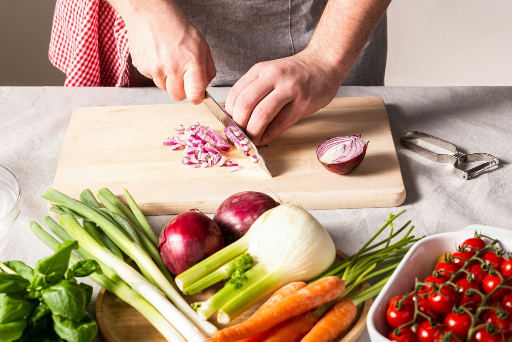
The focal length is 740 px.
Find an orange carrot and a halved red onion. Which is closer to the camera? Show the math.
Orange carrot: pixel (280, 296), depth ≈ 72.2 cm
Halved red onion: pixel (342, 153), depth ≈ 91.4 cm
Compare the depths: 72.2 < 91.4
Closer to the camera: orange carrot
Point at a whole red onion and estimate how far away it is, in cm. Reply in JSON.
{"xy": [188, 241], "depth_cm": 75.7}
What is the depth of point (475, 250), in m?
0.715
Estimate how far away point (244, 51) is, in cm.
117.8
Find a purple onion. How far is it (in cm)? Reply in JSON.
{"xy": [241, 213], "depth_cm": 79.6}
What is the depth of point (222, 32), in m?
1.156
